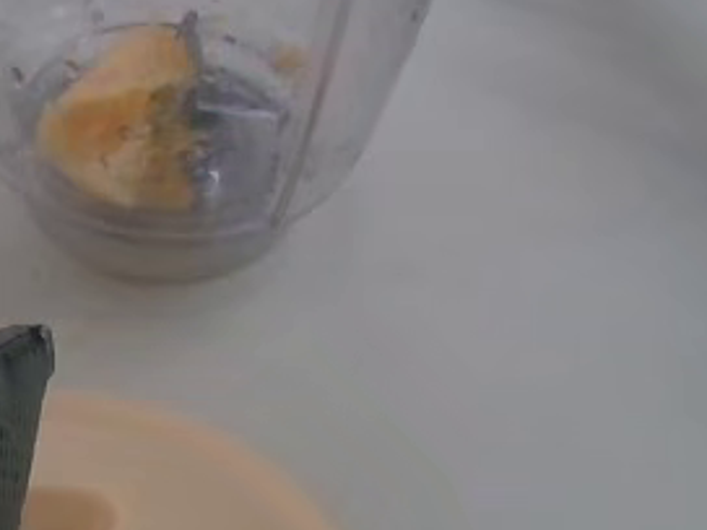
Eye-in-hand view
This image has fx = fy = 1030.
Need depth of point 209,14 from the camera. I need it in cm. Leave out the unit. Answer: 17.6
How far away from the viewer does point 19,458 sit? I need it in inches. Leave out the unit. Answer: 3.5
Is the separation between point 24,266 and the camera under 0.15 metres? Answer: no
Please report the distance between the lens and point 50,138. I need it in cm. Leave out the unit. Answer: 20.3
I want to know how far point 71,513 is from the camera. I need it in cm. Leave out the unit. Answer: 17.4
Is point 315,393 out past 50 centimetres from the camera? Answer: no
